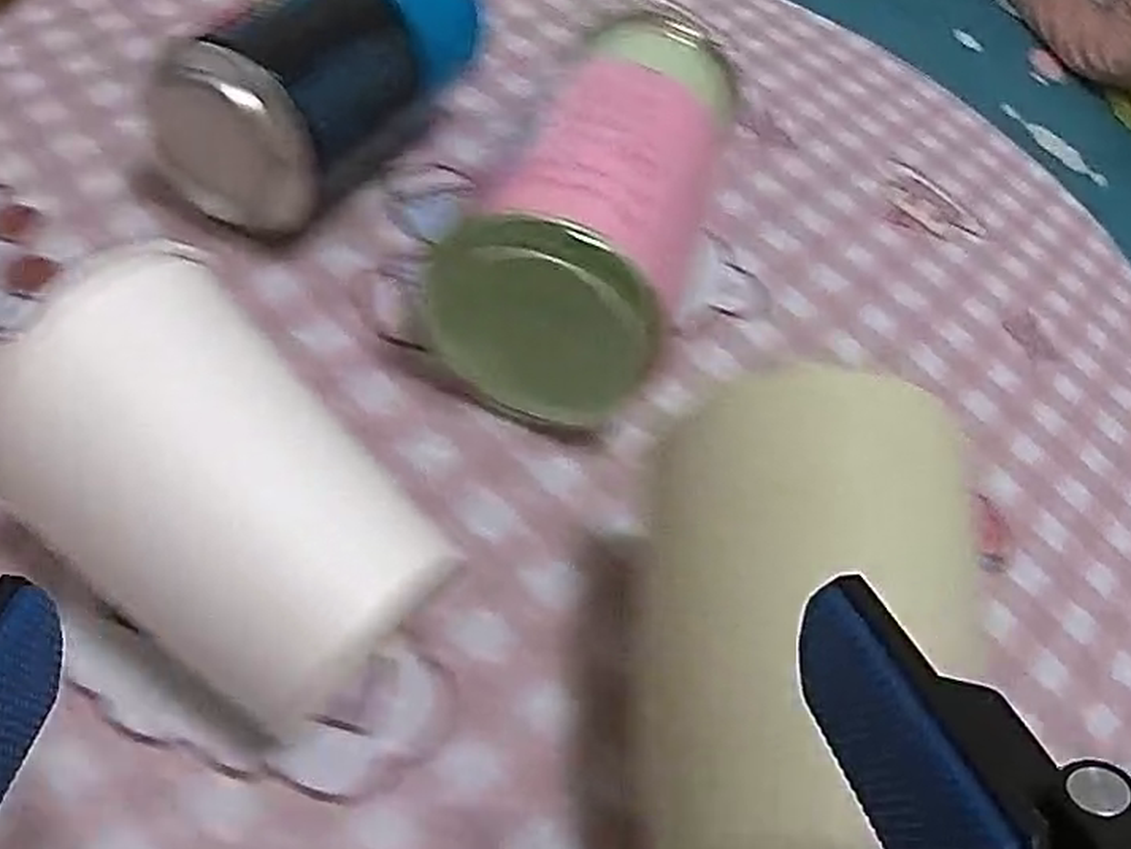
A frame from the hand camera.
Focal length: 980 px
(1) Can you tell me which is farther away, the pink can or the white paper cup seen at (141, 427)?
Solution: the pink can
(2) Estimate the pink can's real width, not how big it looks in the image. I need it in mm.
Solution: 50mm
